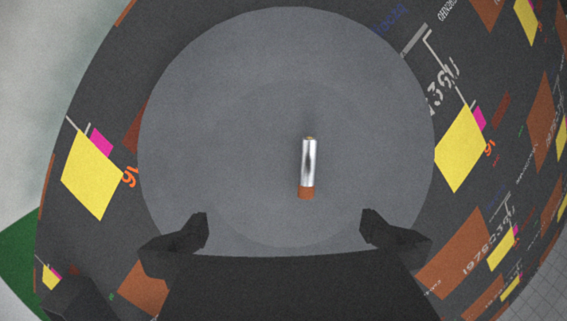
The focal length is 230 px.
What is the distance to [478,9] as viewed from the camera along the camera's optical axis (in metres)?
0.169

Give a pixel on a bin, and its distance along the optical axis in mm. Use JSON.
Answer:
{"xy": [80, 312], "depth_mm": 177}

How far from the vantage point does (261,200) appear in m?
0.202

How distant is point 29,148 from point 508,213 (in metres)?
0.922

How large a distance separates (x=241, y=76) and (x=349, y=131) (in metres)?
0.100

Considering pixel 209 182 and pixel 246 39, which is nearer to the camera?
pixel 246 39

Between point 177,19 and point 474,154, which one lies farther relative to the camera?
point 474,154

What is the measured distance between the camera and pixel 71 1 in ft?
0.596

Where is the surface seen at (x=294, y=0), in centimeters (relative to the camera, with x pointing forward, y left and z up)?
(16.2, -1.1, 13.3)

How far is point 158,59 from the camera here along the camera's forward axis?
0.164 meters

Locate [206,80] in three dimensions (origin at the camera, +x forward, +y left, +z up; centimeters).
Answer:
(16.3, 5.8, 6.1)

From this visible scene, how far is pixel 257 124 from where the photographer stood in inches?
7.24

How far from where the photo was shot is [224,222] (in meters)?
0.205

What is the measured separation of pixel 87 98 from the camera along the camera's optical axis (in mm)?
164

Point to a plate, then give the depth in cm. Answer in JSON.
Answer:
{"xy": [258, 122], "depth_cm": 18.4}

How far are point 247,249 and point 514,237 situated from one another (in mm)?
505

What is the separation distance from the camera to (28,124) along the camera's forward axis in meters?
0.243

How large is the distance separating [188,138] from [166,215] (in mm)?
74

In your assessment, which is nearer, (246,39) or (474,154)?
(246,39)

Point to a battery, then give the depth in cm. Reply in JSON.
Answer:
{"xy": [307, 167], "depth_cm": 18.2}
